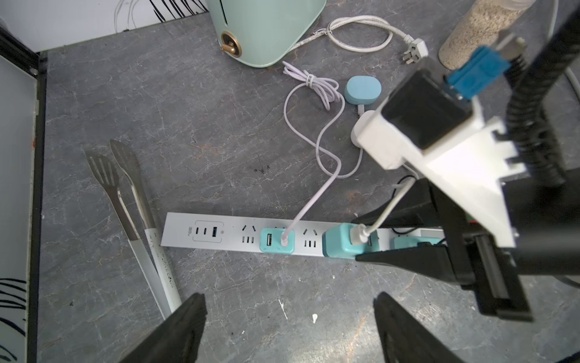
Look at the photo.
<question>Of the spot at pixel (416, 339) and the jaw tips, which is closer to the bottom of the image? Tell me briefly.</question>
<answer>The spot at pixel (416, 339) is closer to the bottom edge than the jaw tips.</answer>
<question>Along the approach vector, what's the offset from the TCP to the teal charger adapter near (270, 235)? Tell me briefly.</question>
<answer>Roughly 12.2 centimetres.</answer>
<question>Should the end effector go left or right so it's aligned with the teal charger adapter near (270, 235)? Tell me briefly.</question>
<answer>Left, as far as I can tell.</answer>
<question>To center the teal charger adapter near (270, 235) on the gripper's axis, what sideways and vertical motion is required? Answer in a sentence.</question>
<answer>Go 2.1 centimetres left and 6.8 centimetres down.</answer>
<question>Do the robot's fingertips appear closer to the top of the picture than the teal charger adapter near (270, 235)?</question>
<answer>No.</answer>
